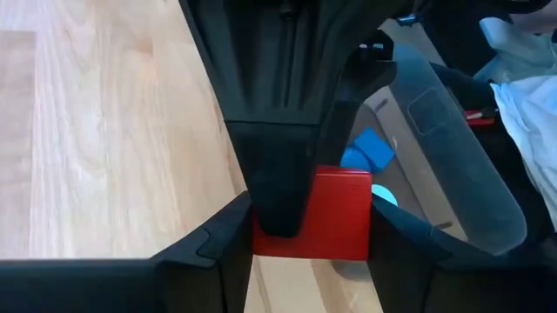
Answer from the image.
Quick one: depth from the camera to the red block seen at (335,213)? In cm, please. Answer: That's 8.9 cm.
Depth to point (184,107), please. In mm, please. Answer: It's 261 mm away.
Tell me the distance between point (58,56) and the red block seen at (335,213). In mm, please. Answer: Estimated: 283 mm.
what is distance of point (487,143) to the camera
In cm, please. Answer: I'd say 65.3 cm.
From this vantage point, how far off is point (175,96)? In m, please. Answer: Close to 0.262 m.
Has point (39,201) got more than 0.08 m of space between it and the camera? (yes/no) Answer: Yes.
